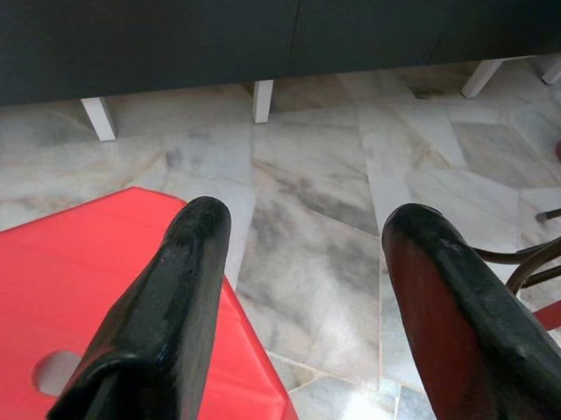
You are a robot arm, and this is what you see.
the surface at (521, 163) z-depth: 108.2 cm
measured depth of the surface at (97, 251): 29.7 cm
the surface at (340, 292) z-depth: 78.3 cm
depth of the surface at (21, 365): 24.7 cm
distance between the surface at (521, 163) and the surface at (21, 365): 125.9 cm
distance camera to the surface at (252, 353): 27.3 cm
